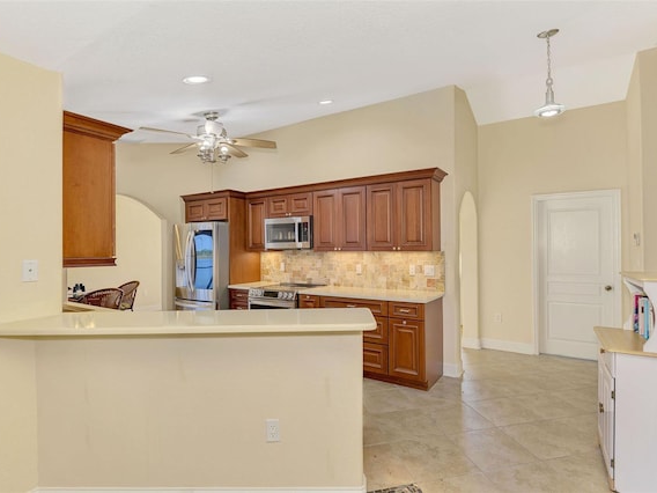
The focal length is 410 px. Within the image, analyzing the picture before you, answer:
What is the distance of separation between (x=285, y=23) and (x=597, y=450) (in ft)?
12.3

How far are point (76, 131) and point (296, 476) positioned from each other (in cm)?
252

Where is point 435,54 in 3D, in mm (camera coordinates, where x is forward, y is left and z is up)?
(3626, -950, 1697)

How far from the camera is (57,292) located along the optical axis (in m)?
2.50

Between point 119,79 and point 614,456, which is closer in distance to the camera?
point 614,456

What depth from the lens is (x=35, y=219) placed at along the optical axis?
2378 mm

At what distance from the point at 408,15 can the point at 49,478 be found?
3724 mm

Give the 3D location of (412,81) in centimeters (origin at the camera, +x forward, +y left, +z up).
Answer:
(425, -87, 171)

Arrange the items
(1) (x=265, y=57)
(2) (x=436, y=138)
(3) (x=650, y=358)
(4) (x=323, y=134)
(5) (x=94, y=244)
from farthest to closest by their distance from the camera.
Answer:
(4) (x=323, y=134) > (2) (x=436, y=138) > (1) (x=265, y=57) > (5) (x=94, y=244) > (3) (x=650, y=358)

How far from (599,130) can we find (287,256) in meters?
4.18

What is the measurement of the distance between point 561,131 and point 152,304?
6660mm

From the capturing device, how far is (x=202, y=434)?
230 centimetres

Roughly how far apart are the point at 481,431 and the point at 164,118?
490cm

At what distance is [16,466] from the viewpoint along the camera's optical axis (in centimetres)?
229

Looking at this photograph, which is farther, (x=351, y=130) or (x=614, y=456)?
(x=351, y=130)

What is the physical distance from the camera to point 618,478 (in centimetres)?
231

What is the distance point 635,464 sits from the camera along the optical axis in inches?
88.9

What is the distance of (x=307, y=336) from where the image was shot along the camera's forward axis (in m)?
2.27

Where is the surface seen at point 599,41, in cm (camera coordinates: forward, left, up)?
(356, -238, 180)

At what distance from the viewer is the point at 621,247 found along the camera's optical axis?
4.67 m

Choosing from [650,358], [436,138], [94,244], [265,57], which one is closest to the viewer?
[650,358]

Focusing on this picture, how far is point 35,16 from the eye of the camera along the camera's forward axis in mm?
2509

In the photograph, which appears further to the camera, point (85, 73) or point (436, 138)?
point (436, 138)
